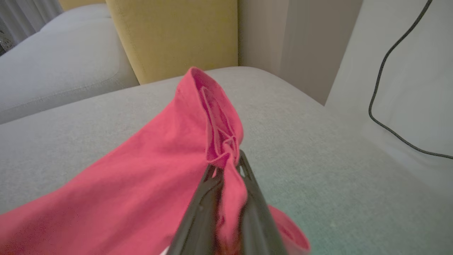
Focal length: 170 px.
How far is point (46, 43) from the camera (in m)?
0.69
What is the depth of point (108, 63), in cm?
52.5
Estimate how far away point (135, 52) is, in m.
0.44
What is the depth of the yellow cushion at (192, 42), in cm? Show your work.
True span ≈ 30.3 cm
Endpoints: (121, 42), (237, 42)
Span in the image = 237 - 121 = 116 px
Distance from the camera = focal length · true span / span in the image = 170 · 30.3 / 116 = 44.4 cm
